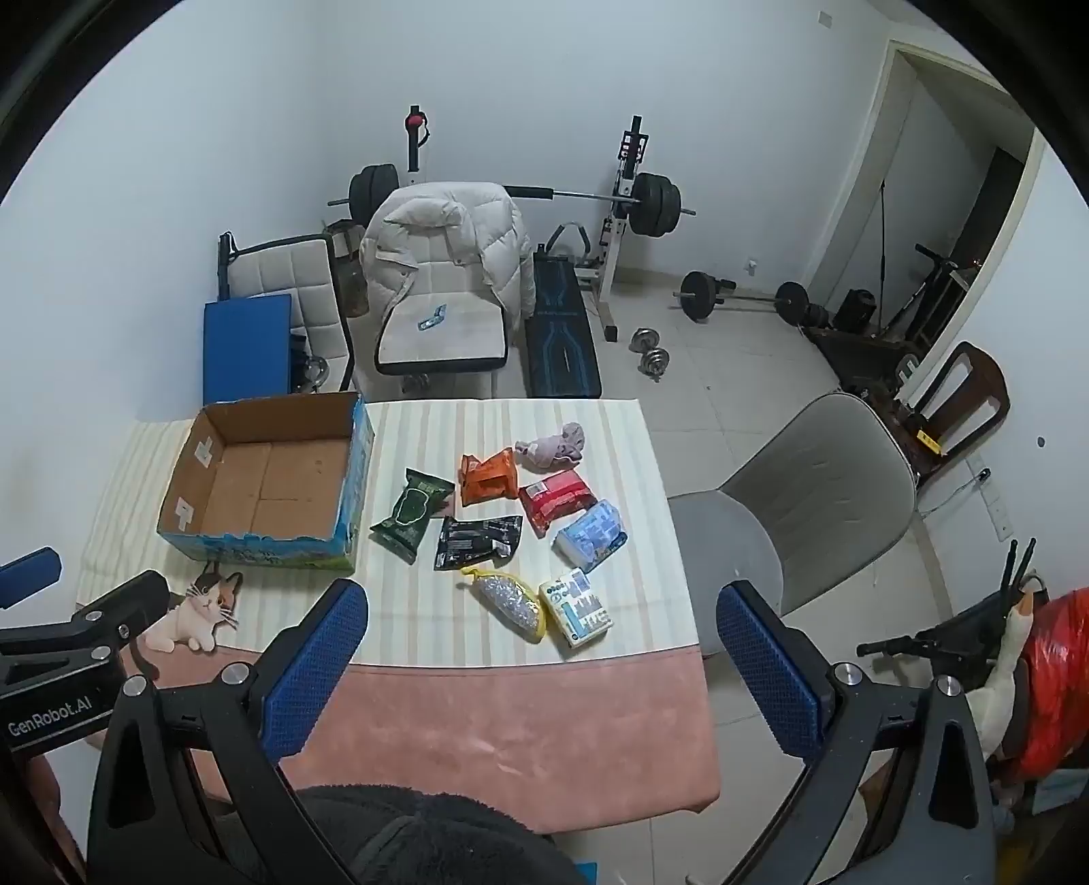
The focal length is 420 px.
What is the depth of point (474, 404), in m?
0.728
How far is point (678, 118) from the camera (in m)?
1.435
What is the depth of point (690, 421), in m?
1.712
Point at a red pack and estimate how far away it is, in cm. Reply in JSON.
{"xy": [557, 495], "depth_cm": 60.0}
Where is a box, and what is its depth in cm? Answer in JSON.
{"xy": [270, 477], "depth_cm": 59.1}
